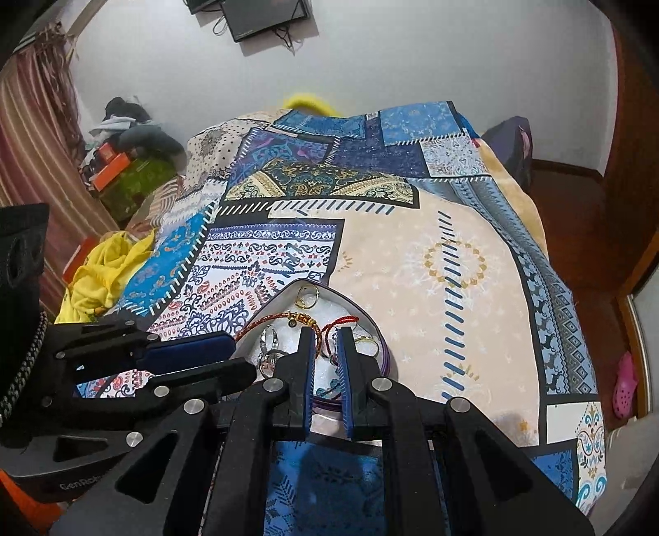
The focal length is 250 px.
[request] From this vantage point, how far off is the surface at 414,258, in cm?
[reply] 20.2
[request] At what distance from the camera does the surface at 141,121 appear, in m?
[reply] 1.154
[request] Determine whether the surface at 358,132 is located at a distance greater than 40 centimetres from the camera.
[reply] Yes
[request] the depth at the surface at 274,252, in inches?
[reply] 9.9
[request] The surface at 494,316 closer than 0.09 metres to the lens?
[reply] No
